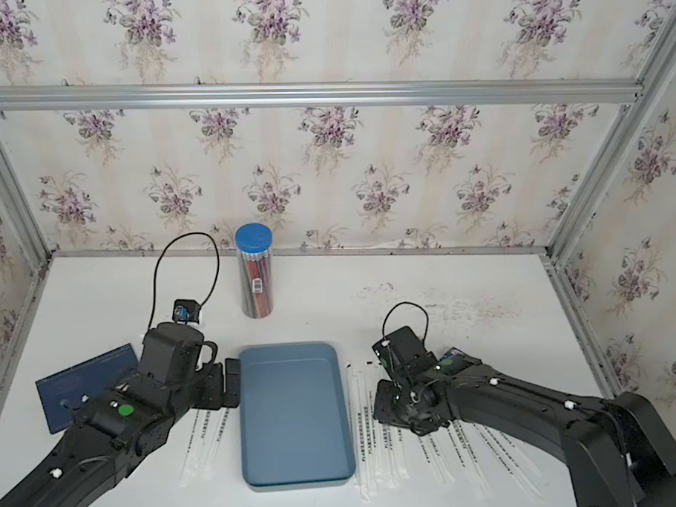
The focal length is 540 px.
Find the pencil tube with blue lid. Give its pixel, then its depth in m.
(254, 241), 0.978 m
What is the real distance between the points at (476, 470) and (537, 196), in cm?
62.3
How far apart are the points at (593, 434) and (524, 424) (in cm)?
9.0
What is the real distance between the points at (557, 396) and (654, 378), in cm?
59.2
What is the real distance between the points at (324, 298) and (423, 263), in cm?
27.6
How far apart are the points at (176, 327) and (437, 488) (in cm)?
53.1
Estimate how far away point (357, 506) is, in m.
0.876
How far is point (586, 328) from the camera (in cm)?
116.4
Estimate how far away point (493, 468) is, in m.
0.914
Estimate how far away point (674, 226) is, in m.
0.946
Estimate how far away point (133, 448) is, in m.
0.551
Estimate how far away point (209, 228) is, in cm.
122.8
